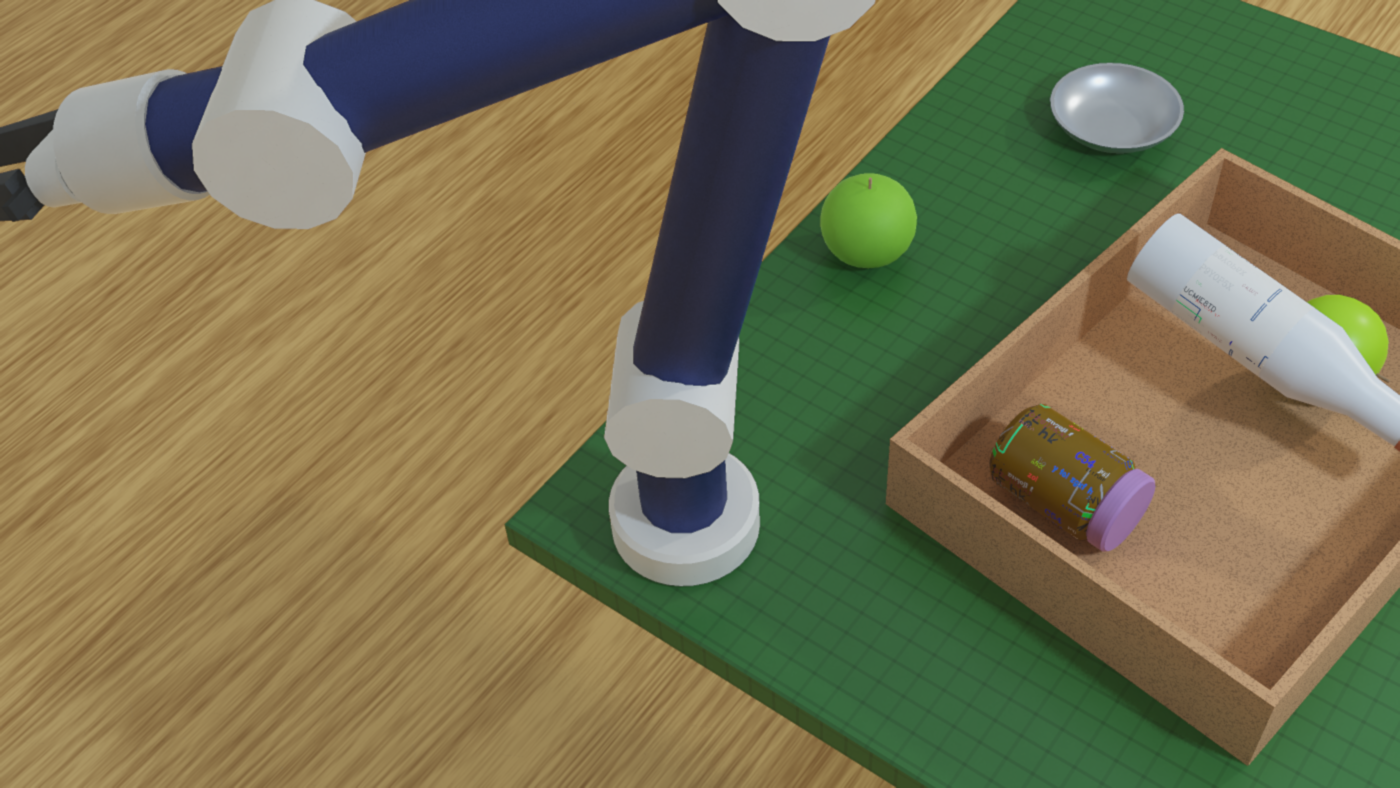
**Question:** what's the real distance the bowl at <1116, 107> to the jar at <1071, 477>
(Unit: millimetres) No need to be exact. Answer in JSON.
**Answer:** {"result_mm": 466}

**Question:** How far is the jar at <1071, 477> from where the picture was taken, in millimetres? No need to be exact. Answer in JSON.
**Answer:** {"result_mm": 1100}

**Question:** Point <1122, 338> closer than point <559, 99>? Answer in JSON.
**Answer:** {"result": true}

